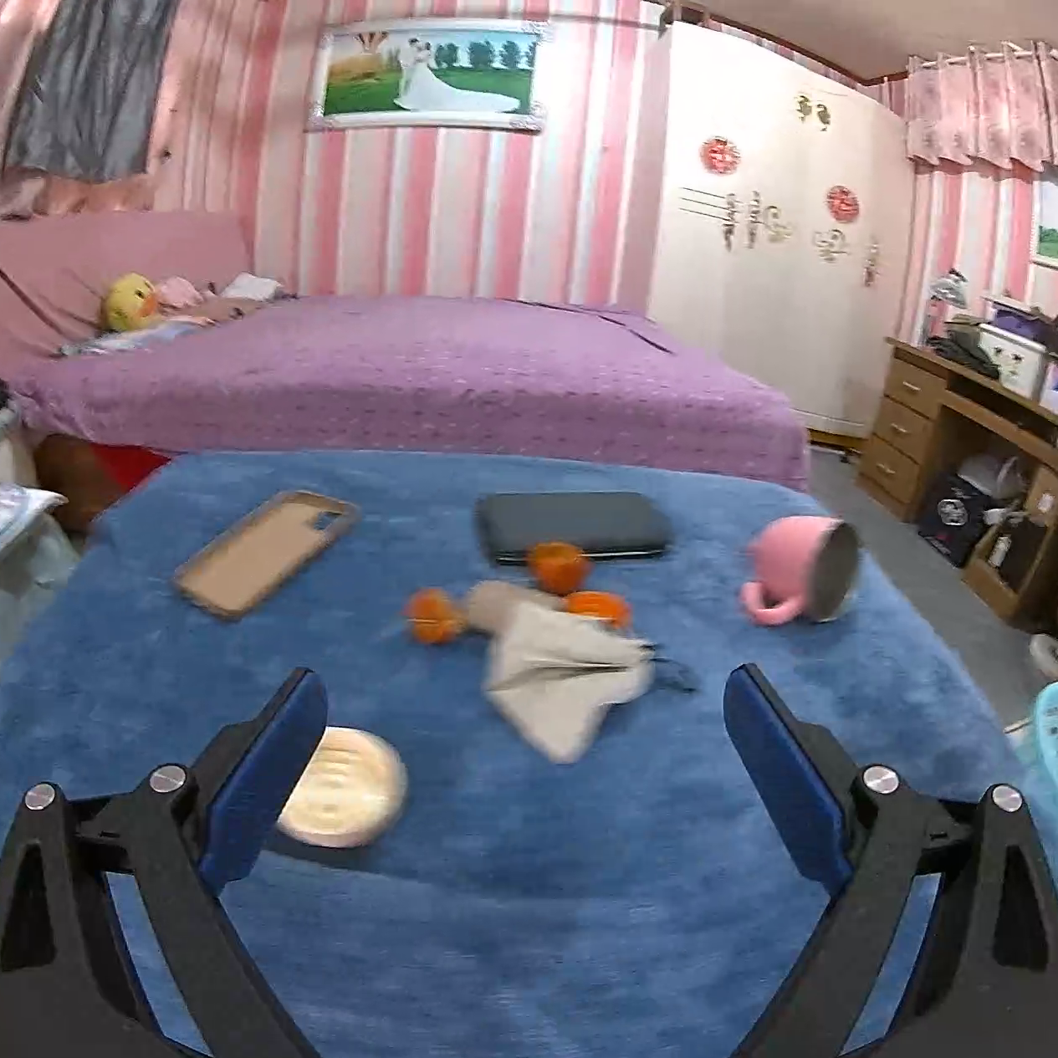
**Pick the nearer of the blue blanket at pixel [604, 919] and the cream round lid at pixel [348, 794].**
the blue blanket

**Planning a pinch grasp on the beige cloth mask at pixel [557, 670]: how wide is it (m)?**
0.069 metres

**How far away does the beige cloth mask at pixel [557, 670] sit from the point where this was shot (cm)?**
27.0 centimetres

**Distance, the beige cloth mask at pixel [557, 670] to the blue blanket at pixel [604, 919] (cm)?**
13.5 centimetres

